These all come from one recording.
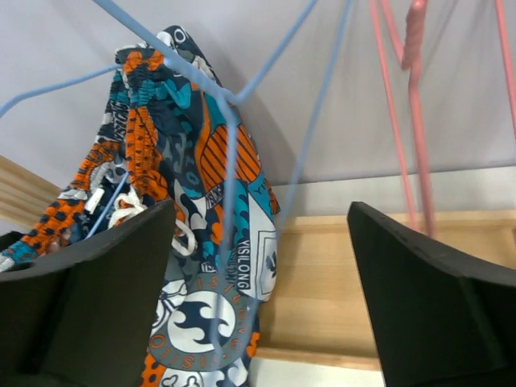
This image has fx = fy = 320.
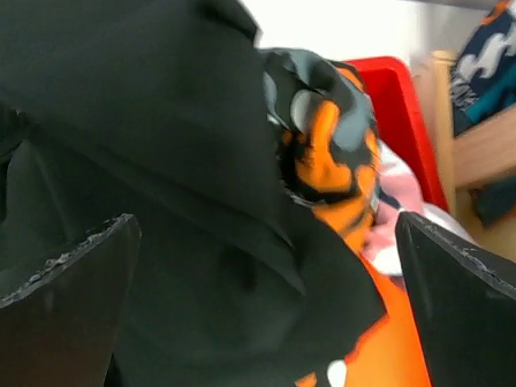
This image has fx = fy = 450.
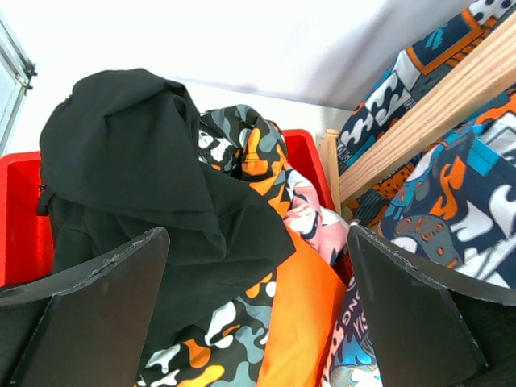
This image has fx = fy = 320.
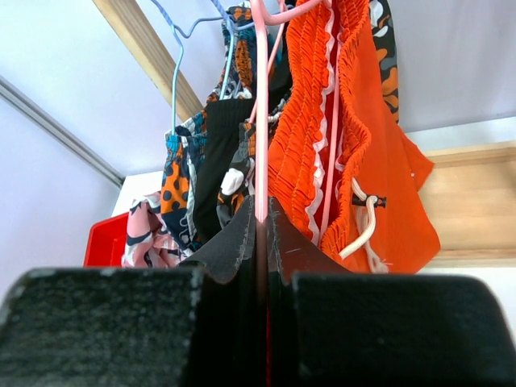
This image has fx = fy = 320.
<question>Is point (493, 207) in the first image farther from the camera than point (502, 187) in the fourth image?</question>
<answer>no</answer>
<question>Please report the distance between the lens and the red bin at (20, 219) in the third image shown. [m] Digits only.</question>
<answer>0.399</answer>
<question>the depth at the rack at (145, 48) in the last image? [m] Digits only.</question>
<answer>0.368</answer>
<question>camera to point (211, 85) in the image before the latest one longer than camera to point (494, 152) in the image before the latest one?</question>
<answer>yes</answer>
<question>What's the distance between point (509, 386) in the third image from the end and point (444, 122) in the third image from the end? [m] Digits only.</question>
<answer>0.379</answer>
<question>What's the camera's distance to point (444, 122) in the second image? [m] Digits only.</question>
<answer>0.421</answer>
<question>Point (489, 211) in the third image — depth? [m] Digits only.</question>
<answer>0.208</answer>
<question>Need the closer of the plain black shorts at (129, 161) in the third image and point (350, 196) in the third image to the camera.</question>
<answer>plain black shorts at (129, 161) in the third image</answer>
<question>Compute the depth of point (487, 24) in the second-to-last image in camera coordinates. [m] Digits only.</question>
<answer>0.401</answer>
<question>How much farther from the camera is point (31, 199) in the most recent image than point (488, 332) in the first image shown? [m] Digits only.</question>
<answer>0.693</answer>
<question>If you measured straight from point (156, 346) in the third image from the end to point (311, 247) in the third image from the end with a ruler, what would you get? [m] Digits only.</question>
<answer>0.093</answer>
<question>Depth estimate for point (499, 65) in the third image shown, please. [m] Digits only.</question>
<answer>0.247</answer>
